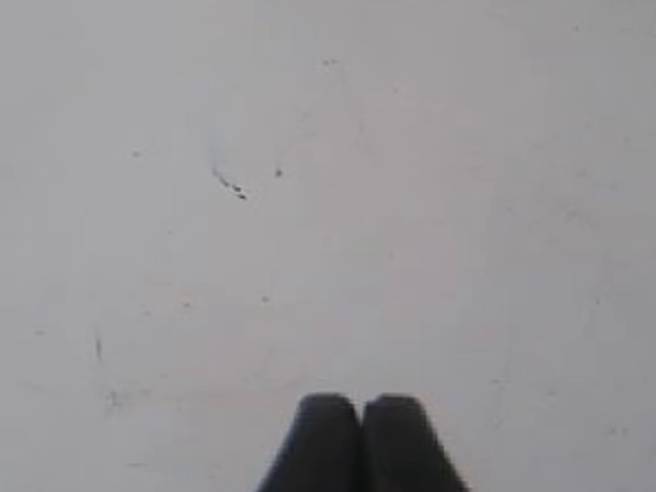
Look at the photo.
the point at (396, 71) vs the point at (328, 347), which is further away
That's the point at (396, 71).
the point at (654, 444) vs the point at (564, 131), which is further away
That's the point at (564, 131).
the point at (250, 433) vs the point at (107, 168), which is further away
That's the point at (107, 168).
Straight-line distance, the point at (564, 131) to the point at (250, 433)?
Around 149 mm.
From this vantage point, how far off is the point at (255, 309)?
Roughly 259 mm from the viewpoint.
